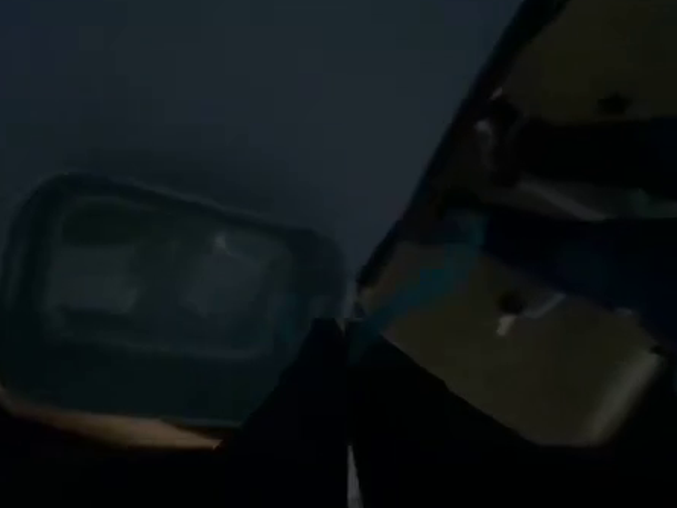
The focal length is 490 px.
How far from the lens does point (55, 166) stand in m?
0.23

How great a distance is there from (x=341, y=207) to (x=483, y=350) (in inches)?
49.40

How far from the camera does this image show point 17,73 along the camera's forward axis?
0.696ft

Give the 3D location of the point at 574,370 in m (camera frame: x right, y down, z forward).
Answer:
(0.742, 0.369, 1.607)

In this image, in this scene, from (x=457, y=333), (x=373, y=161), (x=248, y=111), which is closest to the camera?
(x=248, y=111)

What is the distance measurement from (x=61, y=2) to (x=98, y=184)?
3.27 inches

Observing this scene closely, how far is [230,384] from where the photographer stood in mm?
253

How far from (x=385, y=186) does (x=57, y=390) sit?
206 millimetres

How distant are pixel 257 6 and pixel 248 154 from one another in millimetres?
74

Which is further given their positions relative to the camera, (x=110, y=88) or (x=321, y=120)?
(x=321, y=120)

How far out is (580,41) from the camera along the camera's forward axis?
1.30 meters

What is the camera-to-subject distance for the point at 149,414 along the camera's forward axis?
0.697 ft

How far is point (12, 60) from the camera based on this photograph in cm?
21.0

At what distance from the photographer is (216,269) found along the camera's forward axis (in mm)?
263

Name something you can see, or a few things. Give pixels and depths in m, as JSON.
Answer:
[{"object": "dull teal basket", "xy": [154, 306], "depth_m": 0.253}]

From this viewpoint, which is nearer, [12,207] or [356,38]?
[12,207]

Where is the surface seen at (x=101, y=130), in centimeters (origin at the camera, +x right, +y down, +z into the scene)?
(-11.7, -6.1, 23.3)

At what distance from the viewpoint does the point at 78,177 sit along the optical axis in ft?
0.76
